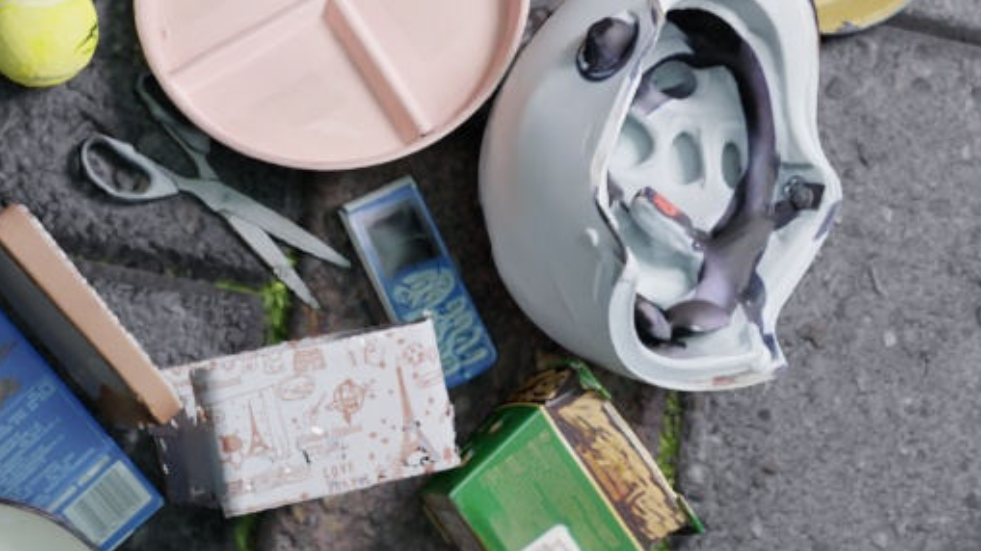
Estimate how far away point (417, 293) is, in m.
1.038
